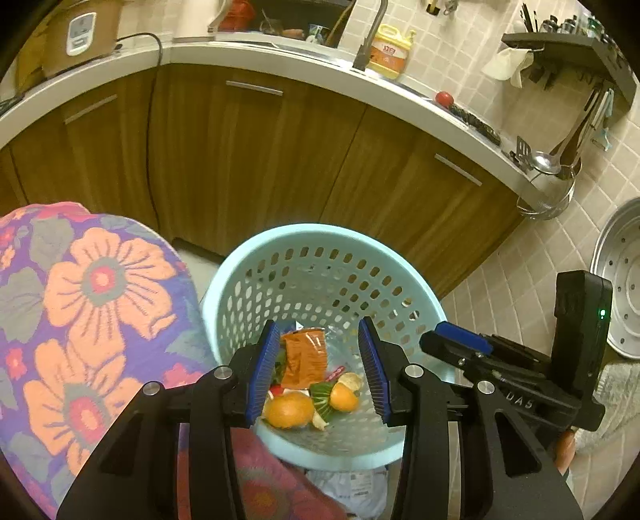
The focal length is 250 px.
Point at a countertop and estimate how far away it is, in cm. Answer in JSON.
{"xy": [279, 60], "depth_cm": 36.6}
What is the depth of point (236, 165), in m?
0.59
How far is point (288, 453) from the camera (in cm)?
13.6
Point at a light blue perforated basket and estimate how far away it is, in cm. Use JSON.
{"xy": [320, 239], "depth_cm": 30.4}
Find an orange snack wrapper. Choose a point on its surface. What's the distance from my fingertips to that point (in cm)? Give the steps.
Where the fingertips would meet: pixel (319, 328), depth ~ 13.1 cm
Orange snack wrapper: pixel (305, 355), depth ~ 36.2 cm
Forward = object depth - fingertip depth = 36.2 - 13.1 = 23.1 cm
Right of the fingertips ~ -2.2 cm
Down from the fingertips ~ 10.6 cm
Distance = sqrt(forward**2 + right**2 + down**2) = sqrt(23.1**2 + (-2.2)**2 + 10.6**2) = 25.5 cm
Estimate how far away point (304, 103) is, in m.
0.45
